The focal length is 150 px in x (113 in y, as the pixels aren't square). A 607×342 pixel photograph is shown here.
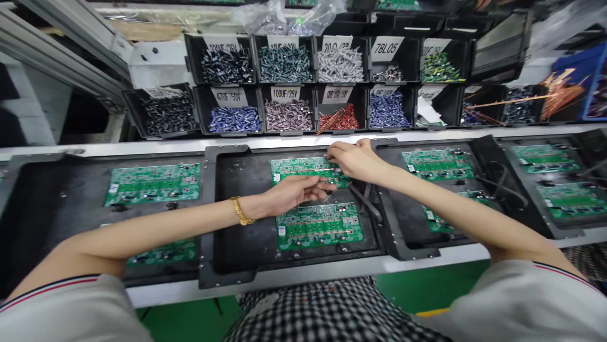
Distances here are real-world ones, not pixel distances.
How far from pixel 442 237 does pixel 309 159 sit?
33.5 centimetres

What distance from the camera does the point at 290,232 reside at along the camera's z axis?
282mm

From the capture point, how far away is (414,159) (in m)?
0.350

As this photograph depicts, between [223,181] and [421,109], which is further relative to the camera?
[421,109]

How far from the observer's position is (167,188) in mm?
295

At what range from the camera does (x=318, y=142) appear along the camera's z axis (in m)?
0.348

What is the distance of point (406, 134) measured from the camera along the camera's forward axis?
362mm

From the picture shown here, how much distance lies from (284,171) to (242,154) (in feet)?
0.339

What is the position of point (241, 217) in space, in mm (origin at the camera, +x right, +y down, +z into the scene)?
(-80, 82, 200)

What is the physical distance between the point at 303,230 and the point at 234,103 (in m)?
0.396

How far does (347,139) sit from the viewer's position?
1.137ft

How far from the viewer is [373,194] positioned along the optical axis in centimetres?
28.9

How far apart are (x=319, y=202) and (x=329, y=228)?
2.61 inches

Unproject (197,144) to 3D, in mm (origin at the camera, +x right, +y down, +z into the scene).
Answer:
(-224, -79, 320)

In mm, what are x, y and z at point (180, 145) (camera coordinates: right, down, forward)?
(-257, -75, 317)

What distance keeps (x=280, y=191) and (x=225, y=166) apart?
0.555 ft

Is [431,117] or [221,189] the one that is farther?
[431,117]

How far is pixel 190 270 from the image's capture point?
25.4cm

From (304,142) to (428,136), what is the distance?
305mm

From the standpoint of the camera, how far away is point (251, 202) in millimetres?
201
